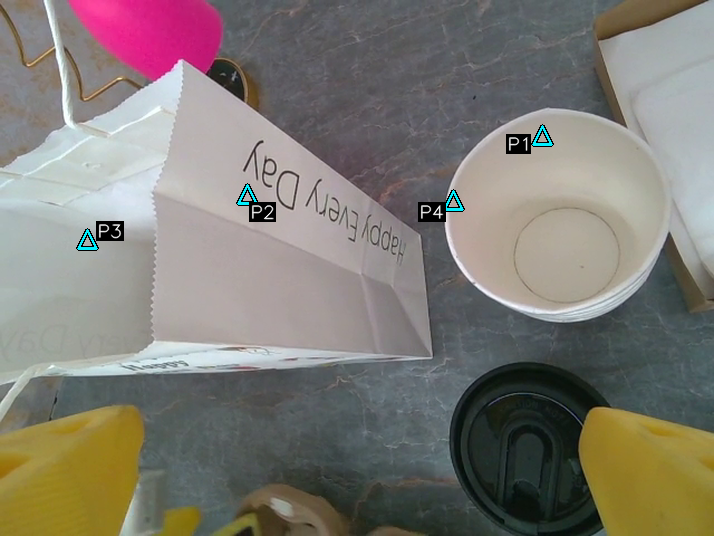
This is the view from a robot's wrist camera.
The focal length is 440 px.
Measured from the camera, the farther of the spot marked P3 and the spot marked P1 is the spot marked P3.
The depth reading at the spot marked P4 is 20.4 cm.
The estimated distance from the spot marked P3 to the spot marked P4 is 26.4 cm.
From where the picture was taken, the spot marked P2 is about 20.0 cm away.
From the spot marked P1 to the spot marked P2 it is 13.9 cm.
